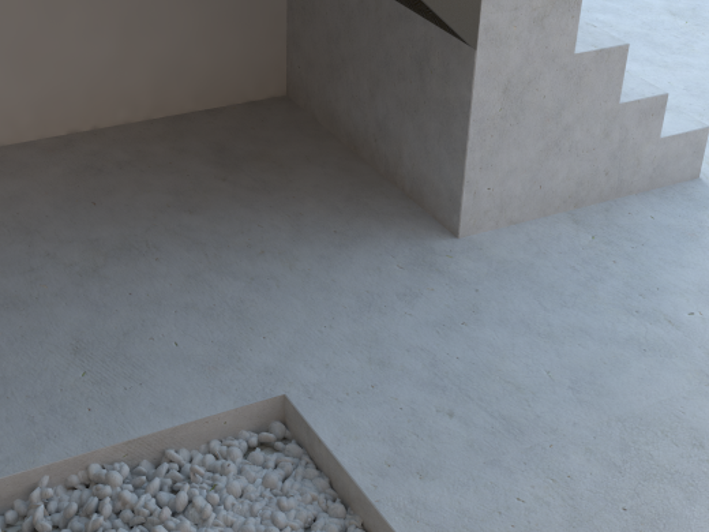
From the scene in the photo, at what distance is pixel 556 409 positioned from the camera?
9.32ft

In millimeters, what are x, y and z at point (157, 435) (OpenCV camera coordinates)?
(-447, 385, 2726)

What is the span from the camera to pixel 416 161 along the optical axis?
364 cm

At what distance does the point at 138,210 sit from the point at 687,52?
248 cm

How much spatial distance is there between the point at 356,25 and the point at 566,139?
0.76 meters

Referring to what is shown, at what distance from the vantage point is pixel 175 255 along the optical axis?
3.38 metres

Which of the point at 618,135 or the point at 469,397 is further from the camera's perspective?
the point at 618,135

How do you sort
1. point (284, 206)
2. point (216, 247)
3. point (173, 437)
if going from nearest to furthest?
1. point (173, 437)
2. point (216, 247)
3. point (284, 206)

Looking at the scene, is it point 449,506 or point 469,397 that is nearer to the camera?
point 449,506

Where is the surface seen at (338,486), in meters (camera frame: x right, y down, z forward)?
(-0.04, 0.49, 2.68)

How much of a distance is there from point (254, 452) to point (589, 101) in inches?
58.6

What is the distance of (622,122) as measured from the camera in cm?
362

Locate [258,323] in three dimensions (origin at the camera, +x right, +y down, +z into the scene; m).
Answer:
(-0.25, 0.15, 3.10)

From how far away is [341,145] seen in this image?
403 cm

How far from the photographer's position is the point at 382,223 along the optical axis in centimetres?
358

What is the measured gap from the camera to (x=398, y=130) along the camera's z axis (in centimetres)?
369

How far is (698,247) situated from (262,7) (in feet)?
5.53

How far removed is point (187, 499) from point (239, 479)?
14cm

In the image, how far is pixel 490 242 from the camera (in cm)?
351

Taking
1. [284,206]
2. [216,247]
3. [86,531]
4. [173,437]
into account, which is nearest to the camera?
[86,531]

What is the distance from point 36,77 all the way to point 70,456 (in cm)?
166

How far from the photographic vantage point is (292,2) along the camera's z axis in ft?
13.6

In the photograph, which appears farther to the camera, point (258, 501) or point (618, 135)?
point (618, 135)
